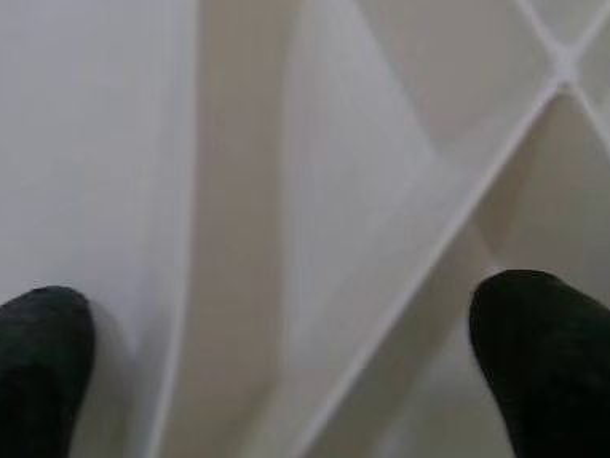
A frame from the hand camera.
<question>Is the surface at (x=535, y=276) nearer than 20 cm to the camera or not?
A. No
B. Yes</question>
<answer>B. Yes</answer>
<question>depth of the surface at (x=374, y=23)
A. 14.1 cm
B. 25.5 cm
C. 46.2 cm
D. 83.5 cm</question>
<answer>A. 14.1 cm</answer>
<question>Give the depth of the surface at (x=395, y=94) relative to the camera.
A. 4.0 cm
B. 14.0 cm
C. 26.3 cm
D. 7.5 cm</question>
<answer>B. 14.0 cm</answer>
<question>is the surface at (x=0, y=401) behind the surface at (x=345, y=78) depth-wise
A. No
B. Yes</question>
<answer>A. No</answer>
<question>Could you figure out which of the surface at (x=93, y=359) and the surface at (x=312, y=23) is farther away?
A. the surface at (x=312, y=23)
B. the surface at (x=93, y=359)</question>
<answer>A. the surface at (x=312, y=23)</answer>
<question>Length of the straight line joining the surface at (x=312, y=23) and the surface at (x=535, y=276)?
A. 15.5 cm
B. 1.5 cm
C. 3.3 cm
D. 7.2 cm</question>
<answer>D. 7.2 cm</answer>
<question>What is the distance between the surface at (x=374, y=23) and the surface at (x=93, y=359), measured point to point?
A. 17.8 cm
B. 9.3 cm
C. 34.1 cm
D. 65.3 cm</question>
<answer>B. 9.3 cm</answer>
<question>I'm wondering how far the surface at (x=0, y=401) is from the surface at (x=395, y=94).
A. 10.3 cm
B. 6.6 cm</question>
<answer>A. 10.3 cm</answer>
